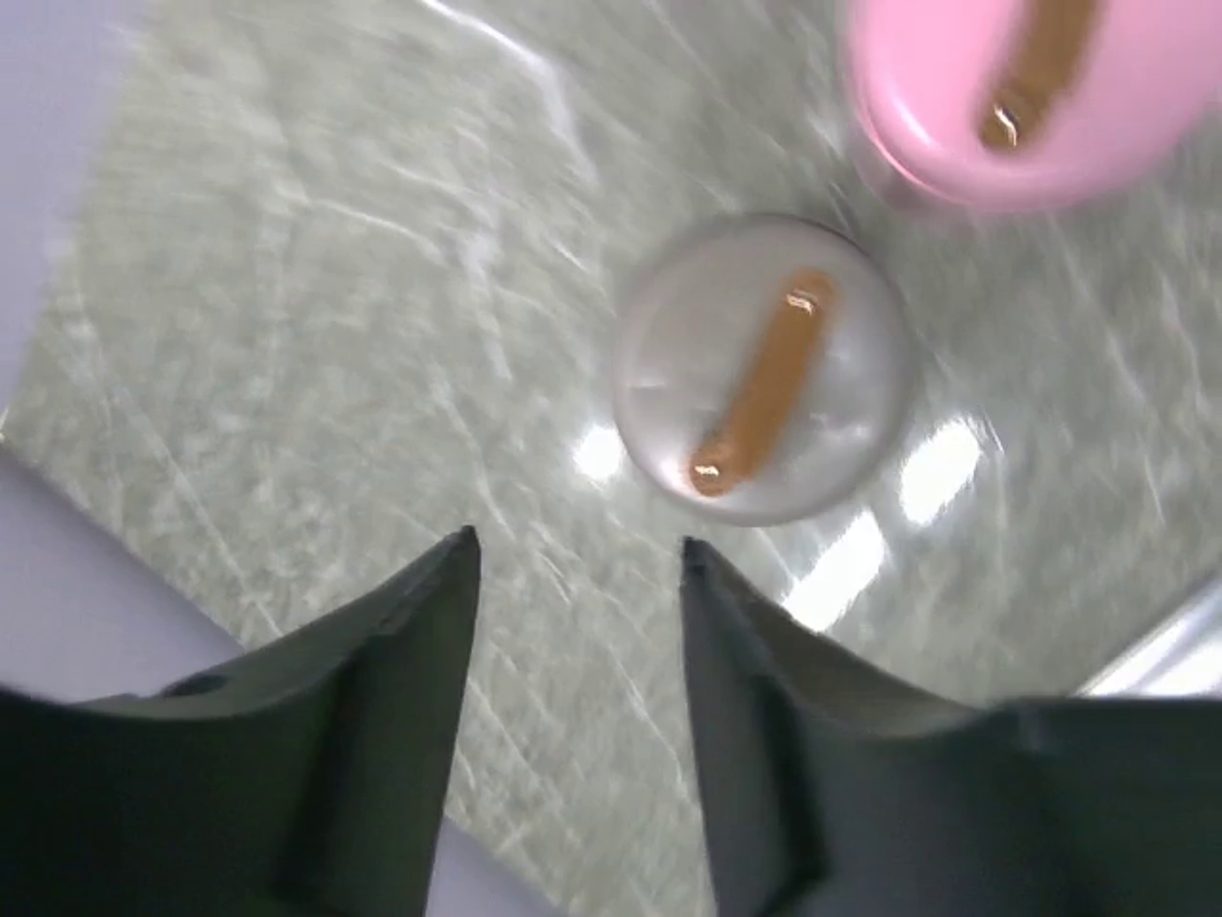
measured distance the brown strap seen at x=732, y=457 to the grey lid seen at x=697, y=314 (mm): 49
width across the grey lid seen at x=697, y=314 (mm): 101
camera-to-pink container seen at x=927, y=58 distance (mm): 222
